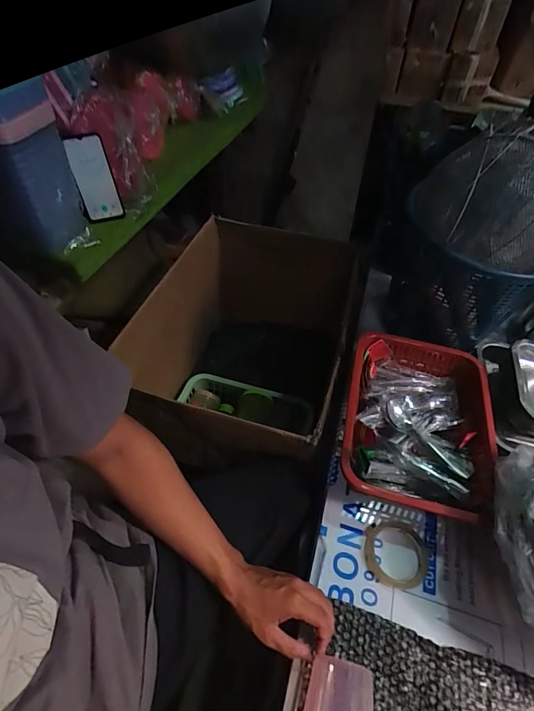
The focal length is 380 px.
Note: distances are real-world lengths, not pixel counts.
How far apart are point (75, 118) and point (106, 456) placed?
57.9cm

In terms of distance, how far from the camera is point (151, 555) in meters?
0.469

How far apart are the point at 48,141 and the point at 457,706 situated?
3.255ft

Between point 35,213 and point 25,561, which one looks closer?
point 25,561

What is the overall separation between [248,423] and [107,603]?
365 mm

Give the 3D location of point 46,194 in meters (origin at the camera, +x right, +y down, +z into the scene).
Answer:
(-0.351, -0.257, 0.605)

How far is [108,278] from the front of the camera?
4.284ft

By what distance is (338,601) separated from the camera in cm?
55.5

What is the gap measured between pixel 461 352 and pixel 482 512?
31.4 cm

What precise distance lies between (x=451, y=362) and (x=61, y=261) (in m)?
0.783

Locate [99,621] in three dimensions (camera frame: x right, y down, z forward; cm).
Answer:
(-17.3, 27.5, 39.3)

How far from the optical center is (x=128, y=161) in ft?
2.432

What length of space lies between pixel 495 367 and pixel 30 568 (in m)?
0.879

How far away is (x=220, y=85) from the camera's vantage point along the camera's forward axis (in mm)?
1051

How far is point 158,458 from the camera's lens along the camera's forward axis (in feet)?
1.495

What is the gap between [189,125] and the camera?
1.003 meters

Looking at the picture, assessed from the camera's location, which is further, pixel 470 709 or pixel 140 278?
pixel 140 278

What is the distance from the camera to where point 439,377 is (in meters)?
0.788

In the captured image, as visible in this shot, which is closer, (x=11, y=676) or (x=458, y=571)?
(x=11, y=676)

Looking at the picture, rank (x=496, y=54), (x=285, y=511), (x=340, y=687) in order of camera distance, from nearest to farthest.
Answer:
1. (x=340, y=687)
2. (x=285, y=511)
3. (x=496, y=54)

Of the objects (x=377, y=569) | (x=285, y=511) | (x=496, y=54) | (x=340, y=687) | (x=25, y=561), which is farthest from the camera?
(x=496, y=54)

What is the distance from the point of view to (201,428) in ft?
2.505

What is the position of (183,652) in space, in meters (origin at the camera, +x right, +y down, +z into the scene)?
(-0.101, 0.357, 0.457)
